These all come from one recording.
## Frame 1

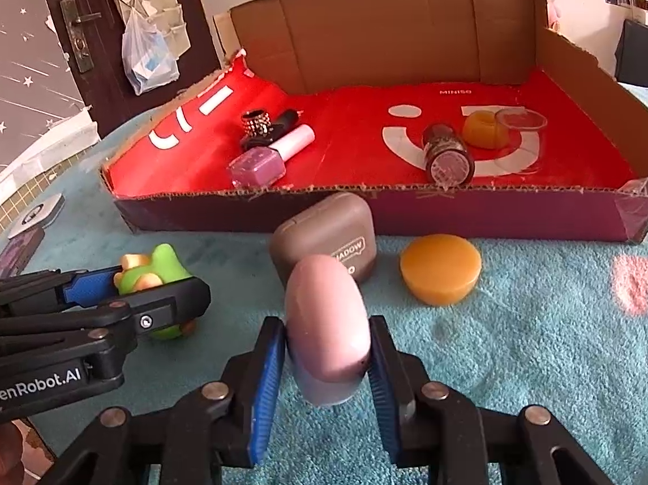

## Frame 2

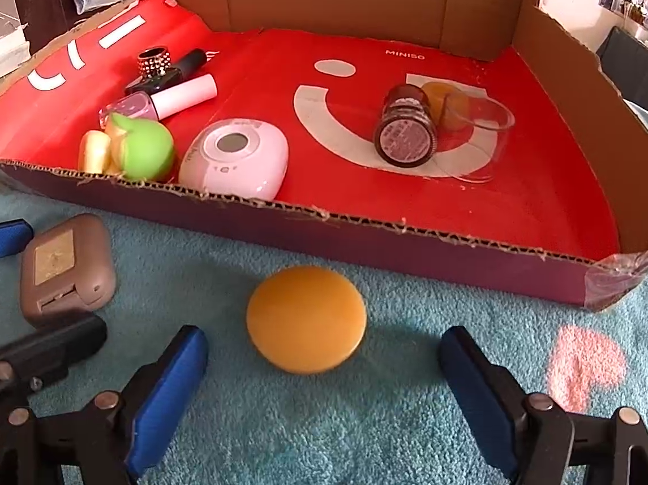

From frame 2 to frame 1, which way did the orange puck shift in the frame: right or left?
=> right
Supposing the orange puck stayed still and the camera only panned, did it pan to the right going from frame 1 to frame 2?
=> yes
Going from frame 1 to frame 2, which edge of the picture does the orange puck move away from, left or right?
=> right
